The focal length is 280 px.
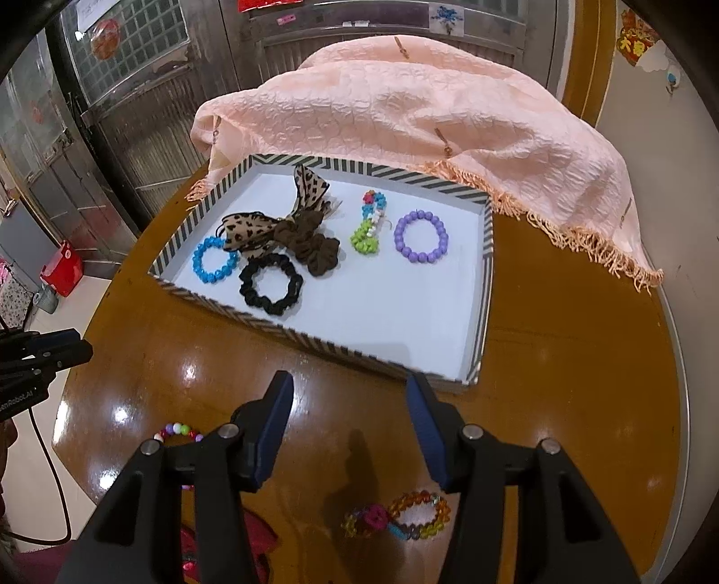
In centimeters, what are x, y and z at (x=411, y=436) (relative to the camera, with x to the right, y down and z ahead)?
(4.8, 9.7, 18.7)

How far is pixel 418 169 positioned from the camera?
0.353 m

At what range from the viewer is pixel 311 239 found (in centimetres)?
26.3

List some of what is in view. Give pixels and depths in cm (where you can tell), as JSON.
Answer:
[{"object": "striped tray", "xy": [315, 344], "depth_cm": 20.7}, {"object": "amber bracelet", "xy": [400, 517]}, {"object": "colourful bead string", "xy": [371, 225]}, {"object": "pink fringed cloth", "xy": [427, 121], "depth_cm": 32.2}, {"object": "black scrunchie", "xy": [271, 290], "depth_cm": 26.1}, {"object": "leopard bow", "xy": [310, 247], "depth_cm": 25.4}]

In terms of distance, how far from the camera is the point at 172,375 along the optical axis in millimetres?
223

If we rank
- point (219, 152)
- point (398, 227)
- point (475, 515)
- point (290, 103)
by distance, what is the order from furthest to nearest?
point (219, 152), point (290, 103), point (398, 227), point (475, 515)

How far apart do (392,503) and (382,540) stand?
0.104 ft

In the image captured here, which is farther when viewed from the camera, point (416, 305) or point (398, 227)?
point (398, 227)

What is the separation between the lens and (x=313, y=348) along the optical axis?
0.718ft

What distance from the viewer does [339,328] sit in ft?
0.774

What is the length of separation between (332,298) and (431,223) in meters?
0.146

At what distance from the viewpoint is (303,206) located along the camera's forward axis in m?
0.286

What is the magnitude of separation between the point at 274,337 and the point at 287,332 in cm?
3.8

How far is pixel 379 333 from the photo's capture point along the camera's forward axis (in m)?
0.231

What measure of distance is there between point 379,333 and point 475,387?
94 millimetres

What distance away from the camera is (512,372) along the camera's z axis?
204 mm

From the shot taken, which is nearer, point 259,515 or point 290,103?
point 259,515

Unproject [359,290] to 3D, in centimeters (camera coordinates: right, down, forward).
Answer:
(1.1, -1.5, 25.4)
